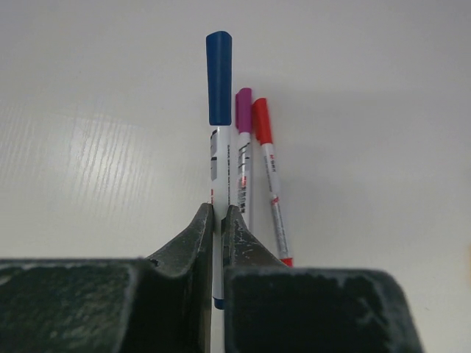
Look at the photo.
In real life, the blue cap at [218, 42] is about 1.6 inches long.
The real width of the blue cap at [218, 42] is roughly 0.4 inches.
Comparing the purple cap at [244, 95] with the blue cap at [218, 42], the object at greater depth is the purple cap.
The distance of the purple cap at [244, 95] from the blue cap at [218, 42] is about 4.7 inches.
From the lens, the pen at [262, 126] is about 9.5 inches away.
